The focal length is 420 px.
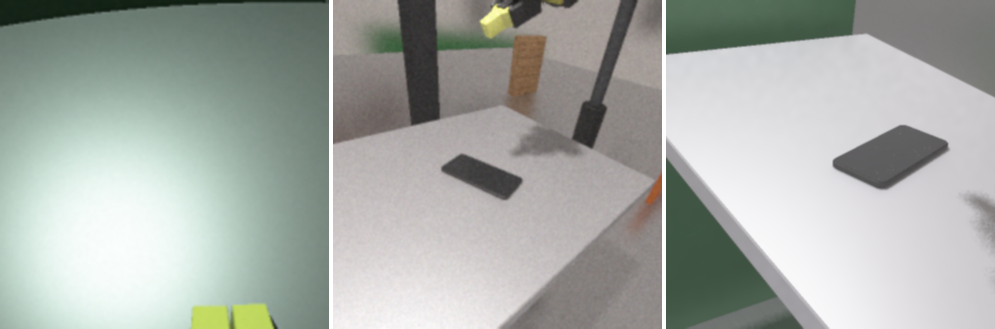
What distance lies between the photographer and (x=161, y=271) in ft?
1.193

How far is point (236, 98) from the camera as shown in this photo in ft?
1.488

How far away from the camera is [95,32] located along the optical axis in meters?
0.502

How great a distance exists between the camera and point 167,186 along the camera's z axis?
0.403 meters

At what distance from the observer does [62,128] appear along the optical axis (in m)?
0.434
